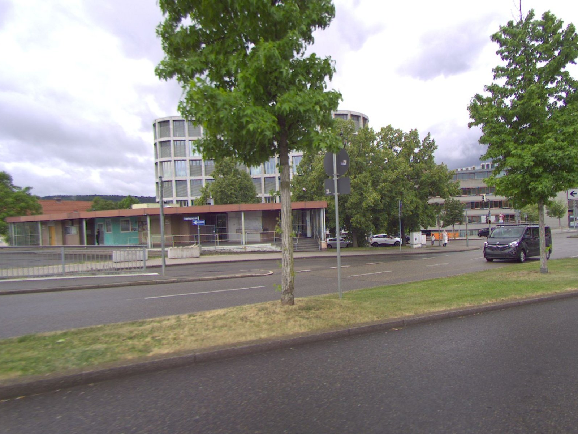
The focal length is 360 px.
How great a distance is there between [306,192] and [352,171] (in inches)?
320

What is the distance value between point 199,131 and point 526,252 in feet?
66.9

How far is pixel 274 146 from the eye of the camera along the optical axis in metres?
6.01

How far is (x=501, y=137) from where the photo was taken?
11.1 metres

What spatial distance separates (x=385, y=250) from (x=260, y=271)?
15.0 m

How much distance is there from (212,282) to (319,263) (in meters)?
7.52

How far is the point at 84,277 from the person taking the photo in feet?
37.6

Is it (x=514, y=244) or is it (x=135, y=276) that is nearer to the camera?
(x=135, y=276)

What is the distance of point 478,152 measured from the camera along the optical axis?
1113 cm

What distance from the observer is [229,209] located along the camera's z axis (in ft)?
102

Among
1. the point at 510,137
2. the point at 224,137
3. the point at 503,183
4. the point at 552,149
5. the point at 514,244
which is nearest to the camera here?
the point at 224,137

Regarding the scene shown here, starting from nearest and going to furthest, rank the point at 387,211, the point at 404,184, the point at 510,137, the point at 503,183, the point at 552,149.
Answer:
the point at 552,149 → the point at 503,183 → the point at 510,137 → the point at 404,184 → the point at 387,211

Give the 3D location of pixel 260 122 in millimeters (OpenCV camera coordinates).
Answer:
(-372, -1185, 4681)

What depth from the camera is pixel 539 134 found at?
1012 centimetres

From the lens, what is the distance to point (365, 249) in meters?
27.5

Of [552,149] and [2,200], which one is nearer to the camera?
[552,149]

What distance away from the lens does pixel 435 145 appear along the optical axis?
34.6 meters

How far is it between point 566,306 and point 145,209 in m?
26.7

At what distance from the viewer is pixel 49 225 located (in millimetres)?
36508

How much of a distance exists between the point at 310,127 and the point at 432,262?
14.8m

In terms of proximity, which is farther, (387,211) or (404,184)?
(387,211)

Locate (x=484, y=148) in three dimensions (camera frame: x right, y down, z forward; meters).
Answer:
(6.16, -2.07, 11.06)

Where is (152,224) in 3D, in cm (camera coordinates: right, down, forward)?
(-1198, 61, 3159)
